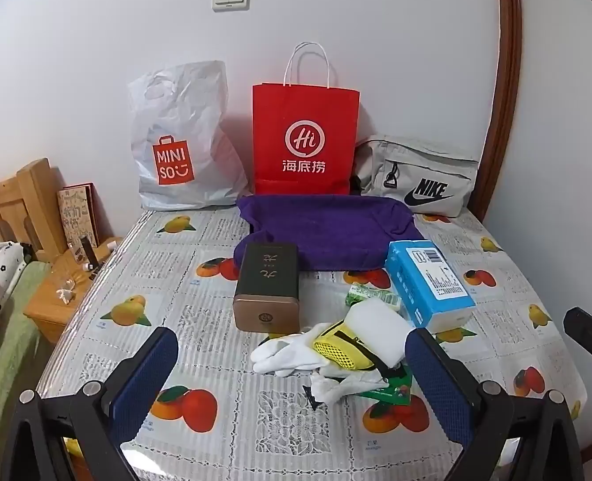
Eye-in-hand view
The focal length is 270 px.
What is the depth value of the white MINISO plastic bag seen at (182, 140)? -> Close to 46.8 centimeters.
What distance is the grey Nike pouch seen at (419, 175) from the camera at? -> The camera is 59.7 centimeters from the grey Nike pouch seen at (419, 175).
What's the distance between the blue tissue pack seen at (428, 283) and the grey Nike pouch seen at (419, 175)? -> Around 34.4 centimeters, point to point.
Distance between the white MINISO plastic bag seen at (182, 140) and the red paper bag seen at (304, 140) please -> Roughly 25.6 centimeters in a straight line.
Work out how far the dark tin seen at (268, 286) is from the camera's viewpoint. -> Looks like 33.1 centimeters.
